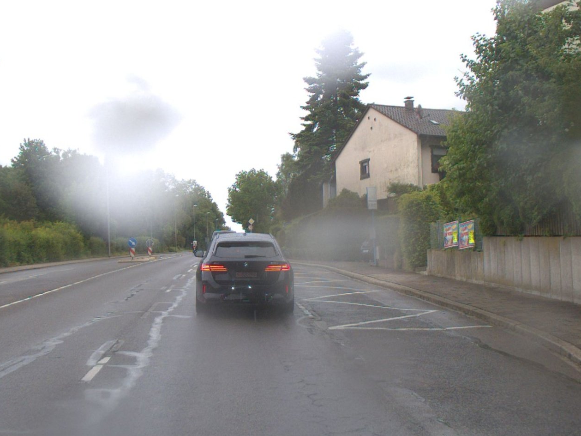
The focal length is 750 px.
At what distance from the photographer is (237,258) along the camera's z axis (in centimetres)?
1321

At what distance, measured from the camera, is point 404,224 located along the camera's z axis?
2716 cm

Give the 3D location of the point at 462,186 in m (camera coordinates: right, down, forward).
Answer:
(4.26, -0.74, 18.80)

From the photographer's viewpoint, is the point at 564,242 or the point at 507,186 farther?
the point at 507,186

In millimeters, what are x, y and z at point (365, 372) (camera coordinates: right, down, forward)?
(799, 1585, 8029)

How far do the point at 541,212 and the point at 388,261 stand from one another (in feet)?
51.2

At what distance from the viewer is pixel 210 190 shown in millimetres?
13174

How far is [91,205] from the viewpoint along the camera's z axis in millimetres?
70346

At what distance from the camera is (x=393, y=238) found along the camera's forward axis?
30039 mm

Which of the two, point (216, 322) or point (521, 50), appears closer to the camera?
point (216, 322)

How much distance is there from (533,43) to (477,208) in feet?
21.6

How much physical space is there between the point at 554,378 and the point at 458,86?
10.2 meters

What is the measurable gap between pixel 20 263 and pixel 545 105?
41763 mm

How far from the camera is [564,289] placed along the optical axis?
15.3 m

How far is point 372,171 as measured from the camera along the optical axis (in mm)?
49190

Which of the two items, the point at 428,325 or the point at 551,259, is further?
the point at 551,259

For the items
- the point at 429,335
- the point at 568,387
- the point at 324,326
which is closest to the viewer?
the point at 568,387

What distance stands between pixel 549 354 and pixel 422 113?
42.5m

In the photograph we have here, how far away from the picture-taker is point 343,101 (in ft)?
199

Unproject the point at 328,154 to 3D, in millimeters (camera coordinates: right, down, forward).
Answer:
(3228, -5239, 64447)

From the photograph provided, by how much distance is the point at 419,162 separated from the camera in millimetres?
44845

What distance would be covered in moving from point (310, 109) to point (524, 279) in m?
46.2

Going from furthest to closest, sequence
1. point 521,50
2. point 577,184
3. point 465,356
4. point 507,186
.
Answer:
point 507,186 > point 521,50 > point 577,184 > point 465,356
